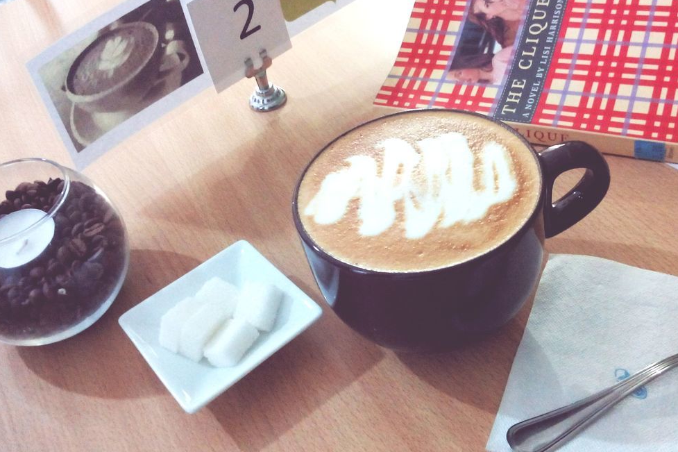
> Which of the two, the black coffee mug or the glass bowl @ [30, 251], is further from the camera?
The glass bowl is farther.
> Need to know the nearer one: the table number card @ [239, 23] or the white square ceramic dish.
The closer one is the white square ceramic dish.
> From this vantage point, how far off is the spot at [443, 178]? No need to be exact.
Somewhere near 46 centimeters.
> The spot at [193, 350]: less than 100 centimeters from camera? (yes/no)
Yes
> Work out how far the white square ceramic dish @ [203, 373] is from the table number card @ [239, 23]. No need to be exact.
Best guess: 22 centimeters.
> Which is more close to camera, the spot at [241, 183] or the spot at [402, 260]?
The spot at [402, 260] is closer.
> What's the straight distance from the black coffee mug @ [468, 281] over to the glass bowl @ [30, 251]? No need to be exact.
About 21 centimeters.
